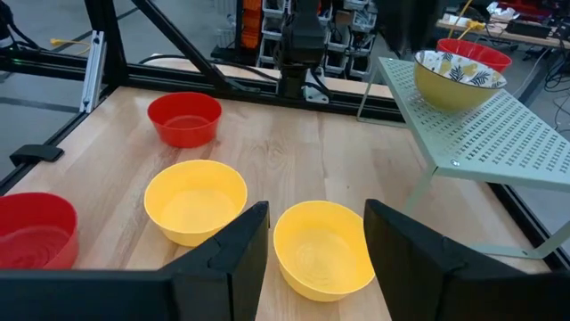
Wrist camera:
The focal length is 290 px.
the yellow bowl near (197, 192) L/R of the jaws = left
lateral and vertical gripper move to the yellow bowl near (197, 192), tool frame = left 0.135 metres, then down 0.124 metres
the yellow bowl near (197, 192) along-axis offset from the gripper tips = 0.264 metres
